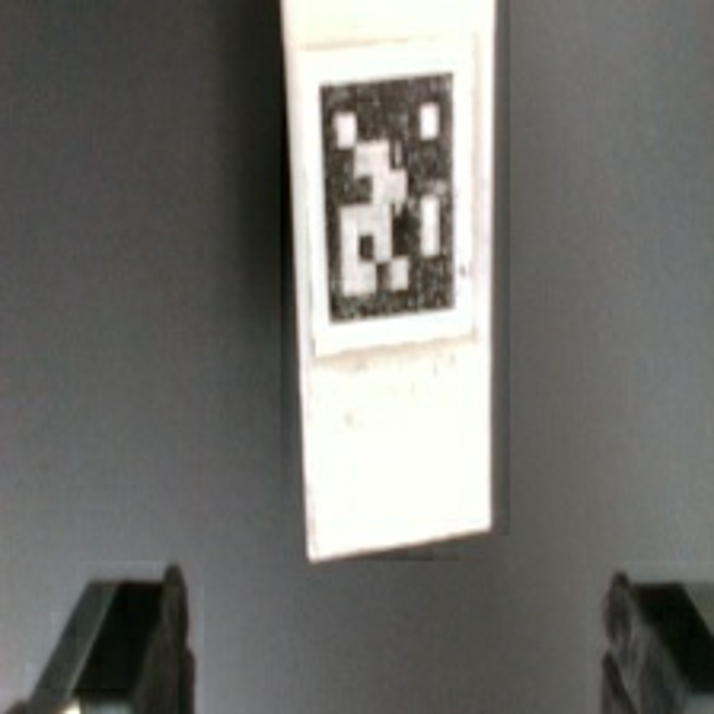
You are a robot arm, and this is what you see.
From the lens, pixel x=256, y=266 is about 10.7 cm away.
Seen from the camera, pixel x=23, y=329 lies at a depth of 10.4 cm.
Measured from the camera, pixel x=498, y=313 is 11.4 cm away.
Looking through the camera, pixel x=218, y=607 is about 11.6 cm away.
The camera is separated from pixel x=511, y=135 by 10.8 cm.
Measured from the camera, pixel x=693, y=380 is 12.1 cm away.
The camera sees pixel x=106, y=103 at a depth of 9.9 cm.
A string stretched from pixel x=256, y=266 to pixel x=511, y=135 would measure 5.7 cm.
